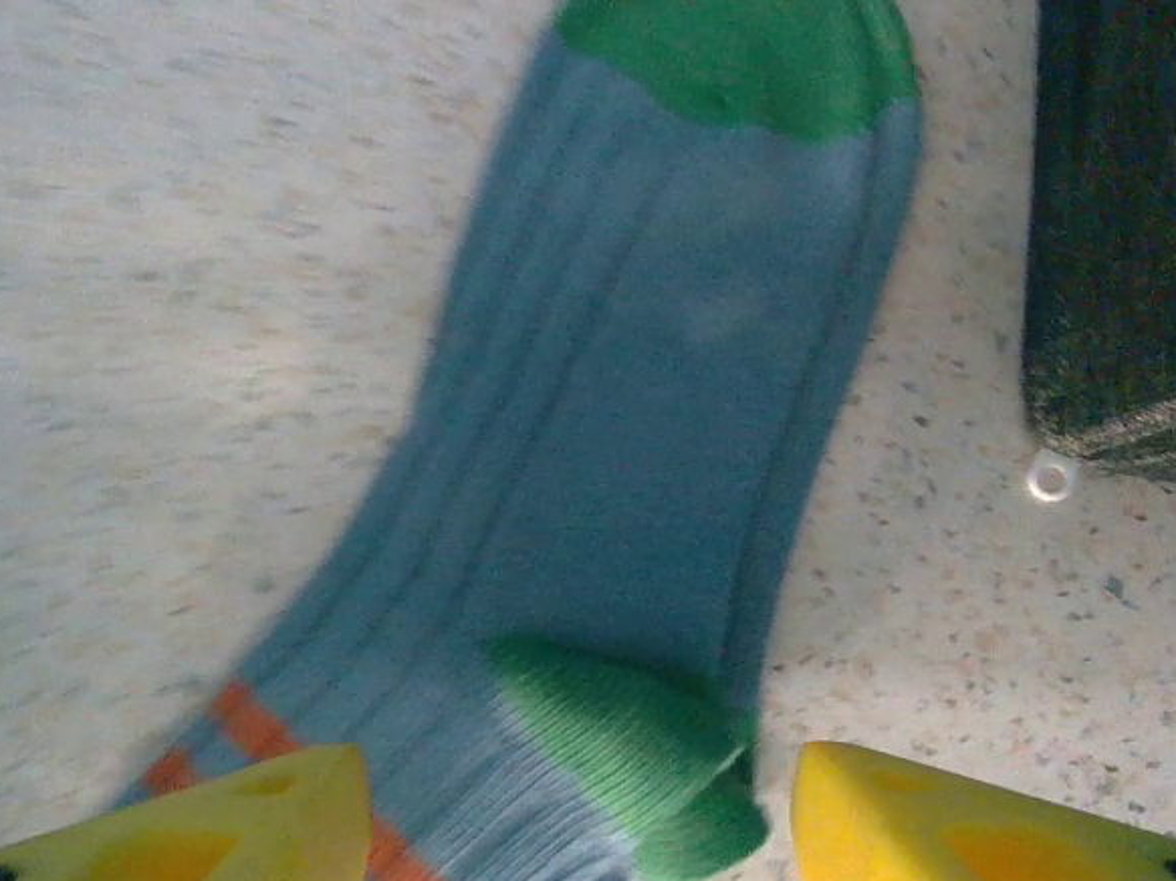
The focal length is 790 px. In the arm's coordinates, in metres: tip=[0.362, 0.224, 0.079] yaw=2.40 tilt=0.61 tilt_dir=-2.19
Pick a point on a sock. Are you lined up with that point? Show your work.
Sock: pixel (533, 623)
Where the gripper would land if it went straight down: (603, 726)
Offset right in the image ≈ -0.014 m
Offset up in the image ≈ 0.017 m
Image right, in the arm's axes = (cos(yaw), sin(yaw)) = (cos(2.40), sin(2.40)) = (-0.737, 0.675)
Image up, in the arm's axes = (-sin(yaw), cos(yaw)) = (-0.675, -0.737)
Move = offset right × image right + offset up × image up = -0.014 × (-0.737, 0.675) + 0.017 × (-0.675, -0.737) = (-0.001, -0.022) m
Target = tip + move = (0.362, 0.224) + (-0.001, -0.022) = (0.361, 0.202) m
Length of the move = √((-0.001)² + (-0.022)²) = 0.022 m
Lined up (within 0.02 m)? 0.022 ≥ 0.02, so no
